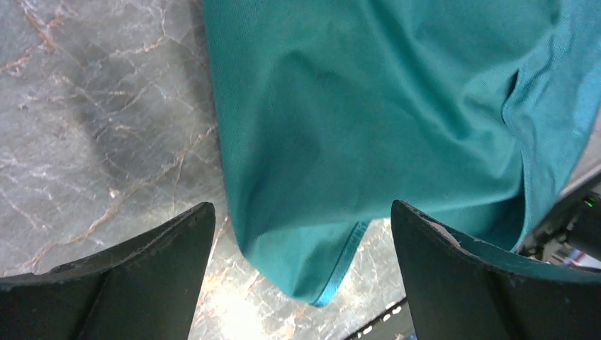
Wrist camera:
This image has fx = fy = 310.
Question: How far laterally do the gripper fingers have to travel to be aligned with the cloth at (363,85)?
A) 3.5 centimeters to the right
B) 3.5 centimeters to the left
Answer: A)

Question: Would the gripper still be short of the cloth at (363,85) after advancing 2.8 centimeters in the direction it points?
A) Yes
B) No
Answer: A)

